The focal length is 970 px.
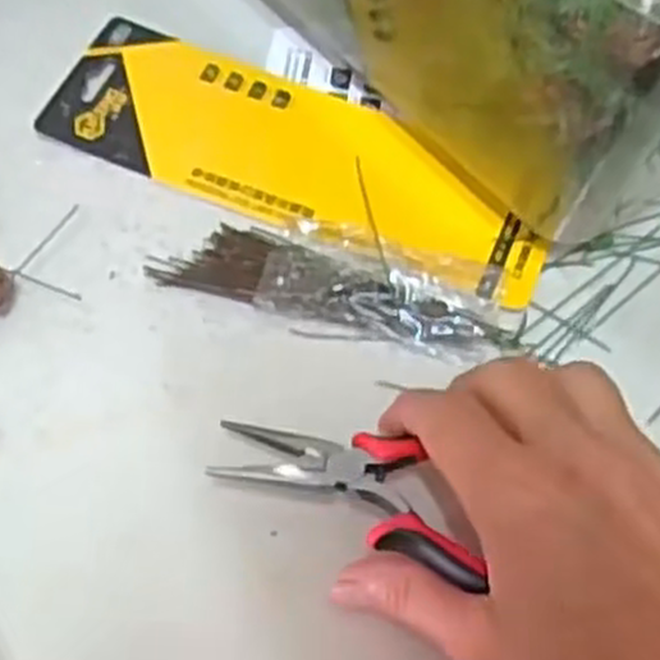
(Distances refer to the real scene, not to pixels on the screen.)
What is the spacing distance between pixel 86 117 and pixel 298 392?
0.529 feet

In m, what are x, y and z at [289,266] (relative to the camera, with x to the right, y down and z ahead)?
(-0.016, -0.025, 0.380)

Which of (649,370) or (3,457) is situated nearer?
(3,457)

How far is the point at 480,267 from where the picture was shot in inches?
15.45

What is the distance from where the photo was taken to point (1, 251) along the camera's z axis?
0.382 meters

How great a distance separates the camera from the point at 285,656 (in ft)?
1.010

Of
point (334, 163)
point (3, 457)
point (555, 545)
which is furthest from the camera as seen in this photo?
point (334, 163)

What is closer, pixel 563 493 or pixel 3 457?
pixel 563 493

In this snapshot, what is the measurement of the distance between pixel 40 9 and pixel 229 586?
0.296 m

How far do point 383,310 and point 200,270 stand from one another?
0.074 meters

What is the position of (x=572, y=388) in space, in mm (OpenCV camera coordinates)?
(75, 18, 311)

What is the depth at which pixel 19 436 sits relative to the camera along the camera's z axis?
344 millimetres

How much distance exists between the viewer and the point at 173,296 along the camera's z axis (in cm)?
37.8

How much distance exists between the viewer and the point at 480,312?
1.244 ft

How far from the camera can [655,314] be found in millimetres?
393

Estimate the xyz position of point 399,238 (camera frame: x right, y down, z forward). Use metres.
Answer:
(0.028, -0.037, 0.393)

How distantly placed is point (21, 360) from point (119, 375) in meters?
0.038

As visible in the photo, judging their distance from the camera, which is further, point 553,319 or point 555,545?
point 553,319

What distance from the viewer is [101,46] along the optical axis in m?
0.439

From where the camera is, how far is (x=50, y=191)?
402mm

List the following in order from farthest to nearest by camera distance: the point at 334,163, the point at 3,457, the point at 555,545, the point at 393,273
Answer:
the point at 334,163
the point at 393,273
the point at 3,457
the point at 555,545

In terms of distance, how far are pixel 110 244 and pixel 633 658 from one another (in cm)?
24.7

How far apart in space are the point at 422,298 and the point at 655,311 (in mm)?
95
